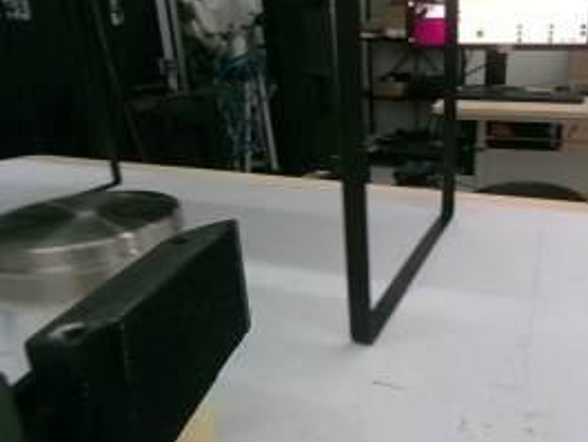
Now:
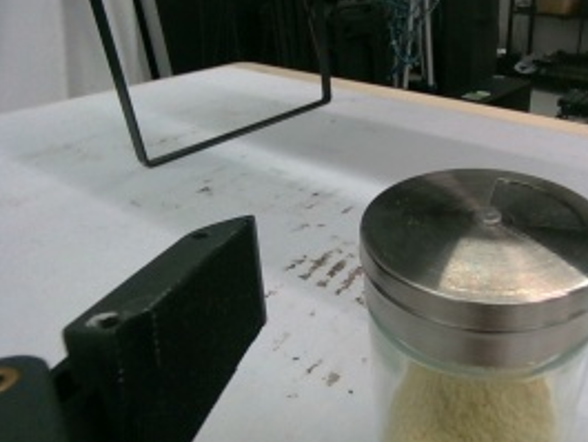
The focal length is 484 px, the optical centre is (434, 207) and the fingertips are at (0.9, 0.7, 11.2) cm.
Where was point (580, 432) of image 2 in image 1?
[273, 406]
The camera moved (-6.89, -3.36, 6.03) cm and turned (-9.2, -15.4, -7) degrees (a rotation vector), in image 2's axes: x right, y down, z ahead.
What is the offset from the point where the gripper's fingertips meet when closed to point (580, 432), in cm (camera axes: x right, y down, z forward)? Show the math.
Same point in image 1: (273, 406)
Lens distortion: small
With the camera's turn undone = (273, 406) rotated by (9.2, 15.4, 7) degrees = (397, 301)
Disparity in x = 397 − 580 = -183 px
Pixels from centre = 397 − 434 = -37 px
Depth = (focal length × move right − pixels from centre × move ahead) ÷ disparity = (484 × (-6.89) − (-37) × 6.03) ÷ (-183) = (-3334.76 − (-223.11)) ÷ (-183) = -3111.65 ÷ (-183) = 17.0 cm
Right of the camera = (x − centre x) × depth ÷ focal length = (580 − 434) × 17.0 ÷ 484 = 5.1 cm
Down from the camera = (y − centre y) × depth ÷ focal length = (432 − 207) × 17.0 ÷ 484 = 7.9 cm
Offset = (right, down, depth) − fingertips = (5.1, 7.9, 17.0) − (0.9, 0.7, 11.2) = (4.2, 7.2, 5.8) cm
Between the fingers? no
